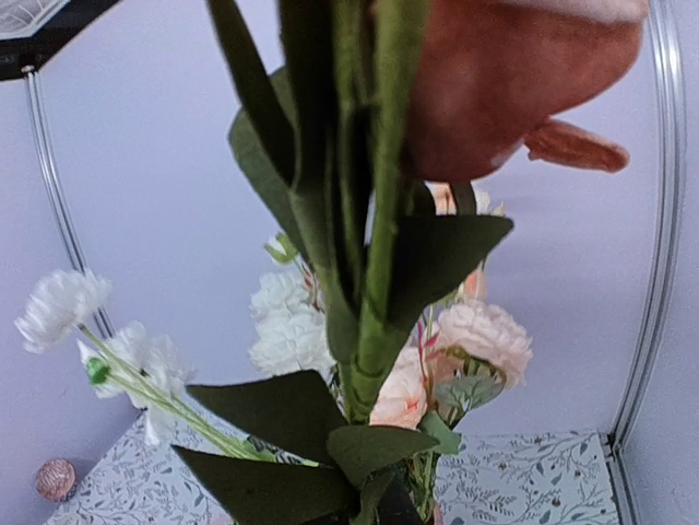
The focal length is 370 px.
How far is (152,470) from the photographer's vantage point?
0.666 meters

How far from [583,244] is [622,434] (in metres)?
0.413

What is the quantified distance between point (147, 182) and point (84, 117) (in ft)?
0.769

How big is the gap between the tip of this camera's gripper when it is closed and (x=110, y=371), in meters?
0.167

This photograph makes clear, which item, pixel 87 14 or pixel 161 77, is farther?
pixel 87 14

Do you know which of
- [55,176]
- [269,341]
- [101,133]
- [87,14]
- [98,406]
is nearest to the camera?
[269,341]

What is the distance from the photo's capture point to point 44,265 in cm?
67.9

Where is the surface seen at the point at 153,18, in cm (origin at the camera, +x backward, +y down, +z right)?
(-49.2, -42.4, -34.6)

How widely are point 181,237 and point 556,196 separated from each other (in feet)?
2.092

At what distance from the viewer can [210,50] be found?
0.499 meters

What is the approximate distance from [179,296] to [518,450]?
73.9cm

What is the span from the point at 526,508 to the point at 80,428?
3.337 feet

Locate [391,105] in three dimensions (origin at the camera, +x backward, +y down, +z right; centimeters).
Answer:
(-4.5, -2.0, 0.5)

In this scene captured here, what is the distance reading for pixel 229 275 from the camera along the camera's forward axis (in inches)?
25.88

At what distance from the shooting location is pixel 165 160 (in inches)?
23.56

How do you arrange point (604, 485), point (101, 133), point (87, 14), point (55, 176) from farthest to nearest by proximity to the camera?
point (87, 14) → point (55, 176) → point (101, 133) → point (604, 485)

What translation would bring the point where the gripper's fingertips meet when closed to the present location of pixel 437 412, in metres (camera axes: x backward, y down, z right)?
(-0.123, 0.043, 0.053)

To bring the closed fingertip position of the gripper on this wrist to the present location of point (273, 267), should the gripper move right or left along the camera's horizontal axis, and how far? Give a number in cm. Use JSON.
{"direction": "left", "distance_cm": 13.3}

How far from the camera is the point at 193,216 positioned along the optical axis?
2.062ft

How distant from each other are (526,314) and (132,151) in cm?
75.6

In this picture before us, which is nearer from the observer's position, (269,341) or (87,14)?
(269,341)

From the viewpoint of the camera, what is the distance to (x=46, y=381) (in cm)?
64.9

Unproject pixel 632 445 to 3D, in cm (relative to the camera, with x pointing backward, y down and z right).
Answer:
(-50.0, 34.8, 53.0)

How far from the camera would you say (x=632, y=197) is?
0.416 meters

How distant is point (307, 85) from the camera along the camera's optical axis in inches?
1.81

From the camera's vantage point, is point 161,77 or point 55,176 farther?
point 55,176

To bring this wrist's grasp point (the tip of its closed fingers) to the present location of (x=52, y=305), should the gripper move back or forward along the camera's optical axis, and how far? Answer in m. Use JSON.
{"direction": "forward", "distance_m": 0.050}
